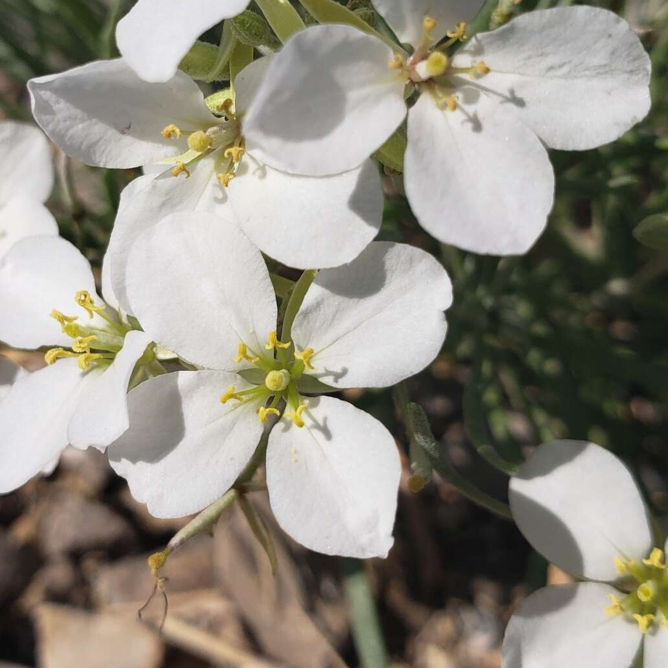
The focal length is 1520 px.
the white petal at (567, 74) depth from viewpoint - 3.6 inches
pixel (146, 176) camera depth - 3.9 inches
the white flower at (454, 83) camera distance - 3.7 inches
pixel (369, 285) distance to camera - 3.7 inches
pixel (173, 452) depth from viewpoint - 3.7 inches
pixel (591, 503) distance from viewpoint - 4.0 inches
